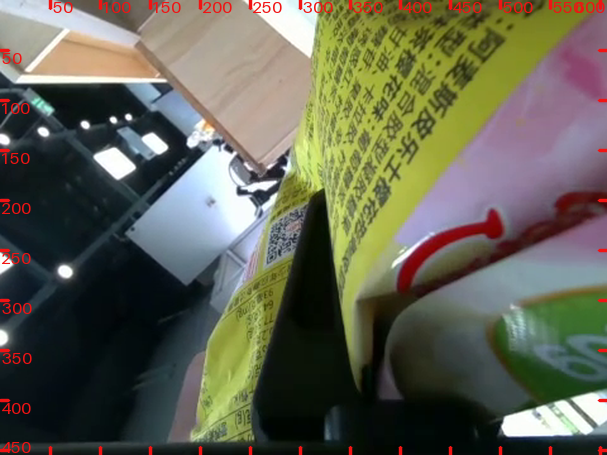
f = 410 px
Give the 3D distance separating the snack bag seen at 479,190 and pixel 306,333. 4.1 cm
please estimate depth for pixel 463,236 6.0 cm
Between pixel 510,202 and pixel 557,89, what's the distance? 1.6 cm
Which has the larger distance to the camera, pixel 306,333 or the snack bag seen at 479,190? pixel 306,333
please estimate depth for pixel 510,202 5.7 cm
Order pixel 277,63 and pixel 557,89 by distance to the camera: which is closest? pixel 557,89
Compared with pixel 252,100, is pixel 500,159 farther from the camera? nope
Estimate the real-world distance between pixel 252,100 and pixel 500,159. 73.9 cm
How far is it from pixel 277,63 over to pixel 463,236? 73.6 cm
